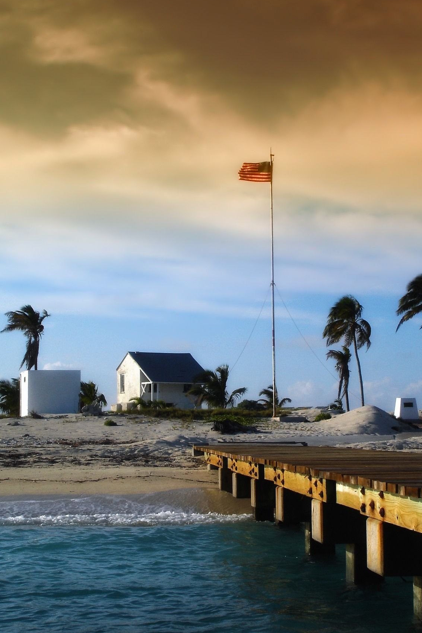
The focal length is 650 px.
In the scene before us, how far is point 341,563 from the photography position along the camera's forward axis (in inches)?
358

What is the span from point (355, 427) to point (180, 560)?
17.8 metres

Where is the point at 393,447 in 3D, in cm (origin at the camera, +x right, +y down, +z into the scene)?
(575, 411, 2038)

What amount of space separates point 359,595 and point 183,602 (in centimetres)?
204

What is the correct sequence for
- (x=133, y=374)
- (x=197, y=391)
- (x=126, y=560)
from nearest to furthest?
(x=126, y=560) < (x=197, y=391) < (x=133, y=374)

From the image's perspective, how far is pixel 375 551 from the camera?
5864 mm

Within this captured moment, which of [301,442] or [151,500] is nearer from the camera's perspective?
[151,500]

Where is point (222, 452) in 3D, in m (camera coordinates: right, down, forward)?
(0.22, 2.58, 12.32)

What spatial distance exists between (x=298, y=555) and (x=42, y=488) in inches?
238

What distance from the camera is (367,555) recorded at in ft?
19.8

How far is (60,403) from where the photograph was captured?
3470 cm

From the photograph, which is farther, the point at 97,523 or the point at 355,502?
the point at 97,523

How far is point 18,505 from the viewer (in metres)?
12.0

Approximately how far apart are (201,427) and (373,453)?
14992 millimetres

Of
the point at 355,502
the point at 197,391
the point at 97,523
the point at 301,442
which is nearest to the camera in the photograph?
the point at 355,502

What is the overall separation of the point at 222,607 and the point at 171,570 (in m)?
1.65

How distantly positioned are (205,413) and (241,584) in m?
23.9

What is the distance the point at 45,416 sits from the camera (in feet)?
104

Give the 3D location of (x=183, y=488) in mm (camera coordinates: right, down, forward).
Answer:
(-556, 3480, 13131)

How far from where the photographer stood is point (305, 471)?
7487mm

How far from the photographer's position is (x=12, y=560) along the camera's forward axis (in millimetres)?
9210

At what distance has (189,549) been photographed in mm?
9760

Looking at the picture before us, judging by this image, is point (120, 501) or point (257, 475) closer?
point (257, 475)
